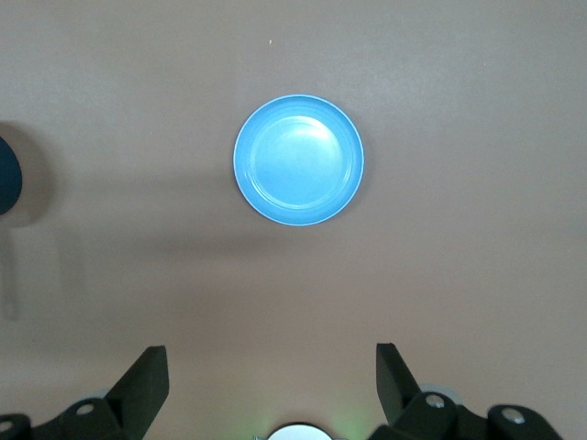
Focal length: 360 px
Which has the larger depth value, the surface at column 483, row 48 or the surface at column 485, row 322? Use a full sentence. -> Of the surface at column 483, row 48 and the surface at column 485, row 322, the one sitting further away is the surface at column 485, row 322.
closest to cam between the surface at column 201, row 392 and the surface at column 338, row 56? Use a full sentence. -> In the comparison between the surface at column 201, row 392 and the surface at column 338, row 56, the closer to the camera is the surface at column 338, row 56.
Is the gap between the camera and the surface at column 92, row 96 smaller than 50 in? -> yes
